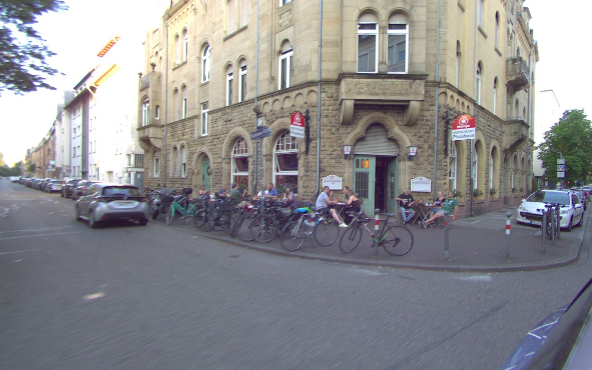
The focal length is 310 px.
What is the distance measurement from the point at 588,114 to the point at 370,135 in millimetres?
44149

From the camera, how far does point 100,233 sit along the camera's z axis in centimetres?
899

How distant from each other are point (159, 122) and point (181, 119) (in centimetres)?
337

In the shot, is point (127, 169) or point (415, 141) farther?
point (127, 169)

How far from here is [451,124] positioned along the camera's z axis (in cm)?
1229

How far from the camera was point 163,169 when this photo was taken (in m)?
22.6

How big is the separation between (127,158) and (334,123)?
79.0 ft

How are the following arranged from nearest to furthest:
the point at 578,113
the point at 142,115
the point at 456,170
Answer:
the point at 456,170, the point at 142,115, the point at 578,113

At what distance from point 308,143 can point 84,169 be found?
39950mm

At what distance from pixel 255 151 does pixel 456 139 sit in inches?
366

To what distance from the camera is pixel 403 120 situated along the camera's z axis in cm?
1186

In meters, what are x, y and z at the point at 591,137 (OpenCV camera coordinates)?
(37.10, -5.21, 37.92)

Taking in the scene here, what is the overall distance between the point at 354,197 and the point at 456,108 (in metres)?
6.17

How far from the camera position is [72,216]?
1313 centimetres

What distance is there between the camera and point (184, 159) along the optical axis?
20.6 metres

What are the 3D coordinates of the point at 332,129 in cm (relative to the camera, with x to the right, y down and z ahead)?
(159, -195, 1201)

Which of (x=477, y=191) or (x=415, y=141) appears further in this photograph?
(x=477, y=191)

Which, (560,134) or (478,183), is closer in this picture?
(478,183)

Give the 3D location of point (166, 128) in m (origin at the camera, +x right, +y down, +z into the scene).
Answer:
(-9.13, -3.68, 22.23)

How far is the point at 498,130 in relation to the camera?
57.6ft

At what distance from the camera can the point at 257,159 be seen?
14.6 m

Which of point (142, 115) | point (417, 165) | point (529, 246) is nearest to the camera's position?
point (529, 246)

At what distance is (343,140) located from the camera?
12.0 meters
